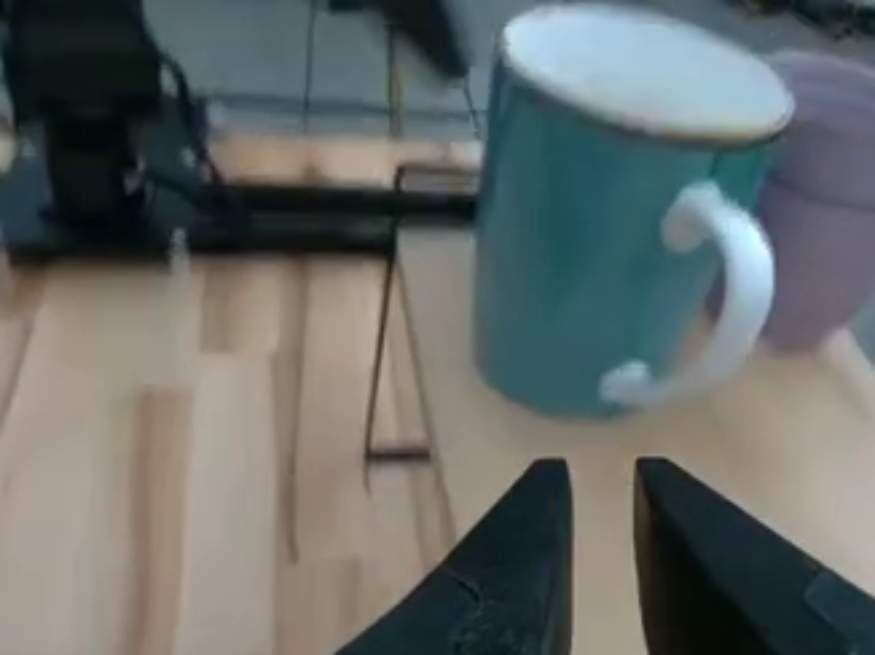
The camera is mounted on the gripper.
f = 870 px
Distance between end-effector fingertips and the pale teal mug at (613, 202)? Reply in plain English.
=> It measures 15.5 centimetres.
